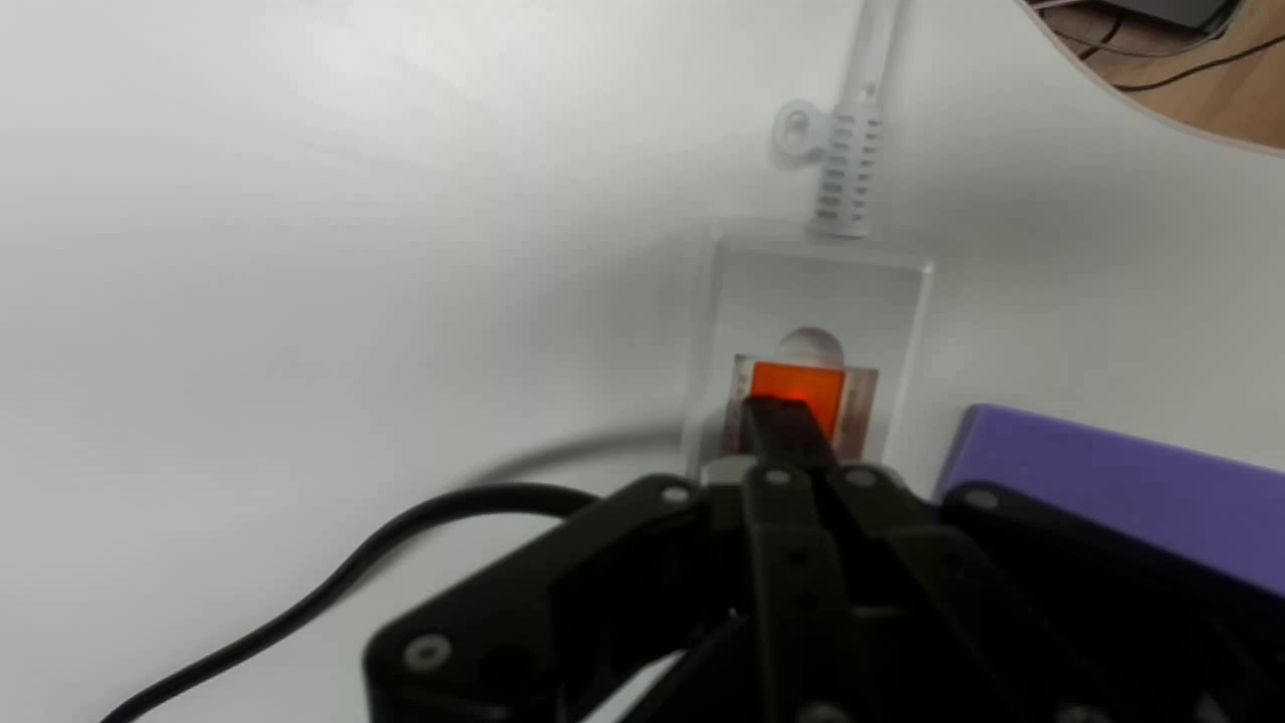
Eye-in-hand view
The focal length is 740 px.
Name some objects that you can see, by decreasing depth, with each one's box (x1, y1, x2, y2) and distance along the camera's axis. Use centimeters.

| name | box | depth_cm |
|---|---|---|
| purple box | [937, 405, 1285, 593] | 21.9 |
| white power switch | [684, 221, 932, 474] | 16.6 |

